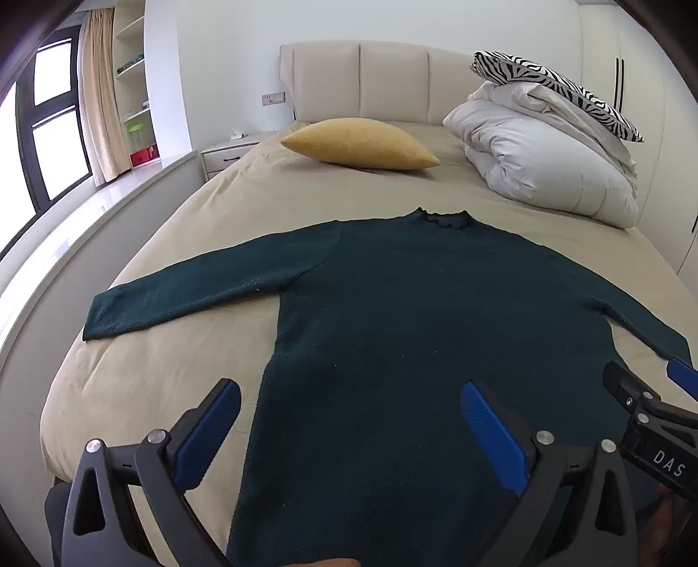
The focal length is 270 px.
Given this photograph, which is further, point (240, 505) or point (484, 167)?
point (484, 167)

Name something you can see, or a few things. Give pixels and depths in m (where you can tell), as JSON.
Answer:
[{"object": "nightstand", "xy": [227, 150], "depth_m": 1.423}, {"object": "folded white duvet", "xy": [545, 161], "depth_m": 0.446}, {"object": "headboard", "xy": [371, 83], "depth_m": 1.354}, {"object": "beige bed sheet", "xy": [244, 196], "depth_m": 0.533}, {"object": "dark green long-sleeved sweater", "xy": [418, 305], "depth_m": 0.290}, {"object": "zebra-print pillow", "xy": [558, 87]}]

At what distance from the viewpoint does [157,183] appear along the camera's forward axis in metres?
1.142

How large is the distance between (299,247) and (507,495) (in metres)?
0.380

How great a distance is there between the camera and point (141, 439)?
0.551ft

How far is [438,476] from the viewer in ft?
0.539

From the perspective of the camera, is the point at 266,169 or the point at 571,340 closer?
the point at 571,340

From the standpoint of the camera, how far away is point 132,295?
0.297 metres

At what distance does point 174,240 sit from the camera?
40.8 centimetres

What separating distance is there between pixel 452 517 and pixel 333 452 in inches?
4.24

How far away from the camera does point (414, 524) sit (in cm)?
13.7

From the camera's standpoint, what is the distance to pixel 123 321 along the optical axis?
0.263m

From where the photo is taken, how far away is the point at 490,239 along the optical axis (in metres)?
0.407

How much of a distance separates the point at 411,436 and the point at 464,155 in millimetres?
1113

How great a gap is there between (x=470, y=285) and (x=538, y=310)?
0.334 feet

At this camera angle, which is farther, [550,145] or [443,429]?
[550,145]

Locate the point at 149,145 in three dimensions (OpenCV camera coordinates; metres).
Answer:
(-1.755, -1.372, 1.562)

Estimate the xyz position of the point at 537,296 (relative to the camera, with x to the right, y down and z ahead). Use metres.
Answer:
(0.257, -0.007, 0.301)
